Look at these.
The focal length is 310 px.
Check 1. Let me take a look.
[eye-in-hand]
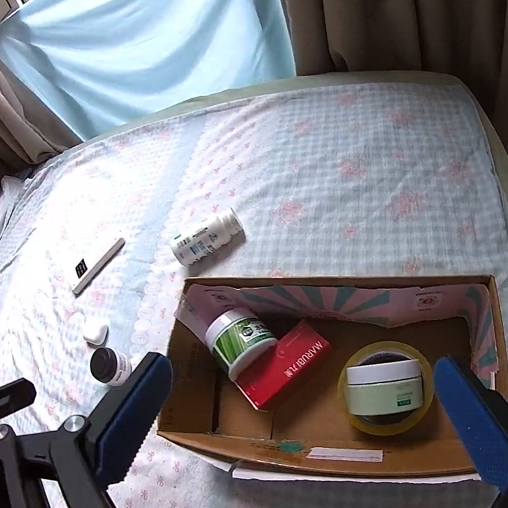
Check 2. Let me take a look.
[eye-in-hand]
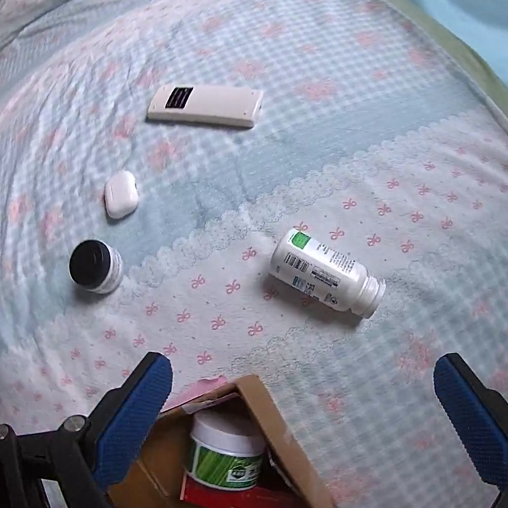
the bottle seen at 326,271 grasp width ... 1.9in.
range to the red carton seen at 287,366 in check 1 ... 12.3in.
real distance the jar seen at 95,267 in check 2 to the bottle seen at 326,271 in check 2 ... 9.2in.
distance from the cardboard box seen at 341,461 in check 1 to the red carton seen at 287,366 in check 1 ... 4.7in.
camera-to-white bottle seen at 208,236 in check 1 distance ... 16.9in.
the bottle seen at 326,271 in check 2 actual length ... 4.2in.
